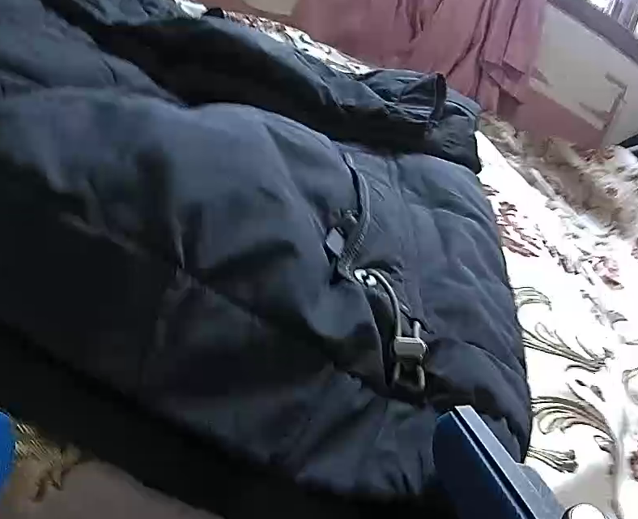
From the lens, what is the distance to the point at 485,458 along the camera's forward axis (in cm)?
9.6

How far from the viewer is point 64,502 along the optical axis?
0.497ft

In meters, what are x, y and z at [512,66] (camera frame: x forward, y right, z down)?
(1.284, 0.570, -0.538)

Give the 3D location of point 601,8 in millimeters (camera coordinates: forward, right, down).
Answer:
(1244, 929, -767)

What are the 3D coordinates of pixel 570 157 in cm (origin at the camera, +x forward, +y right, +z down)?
(124.6, 70.7, -27.7)

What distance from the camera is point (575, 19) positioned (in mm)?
1265

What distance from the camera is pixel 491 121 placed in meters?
1.26

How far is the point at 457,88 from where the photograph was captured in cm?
132.9

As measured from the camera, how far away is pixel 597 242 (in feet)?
3.34

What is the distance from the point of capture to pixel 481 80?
4.328 ft

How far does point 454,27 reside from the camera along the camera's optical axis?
125.9 centimetres

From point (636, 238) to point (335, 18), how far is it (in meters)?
0.98

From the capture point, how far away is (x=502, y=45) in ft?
4.12

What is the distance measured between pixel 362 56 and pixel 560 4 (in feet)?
2.17
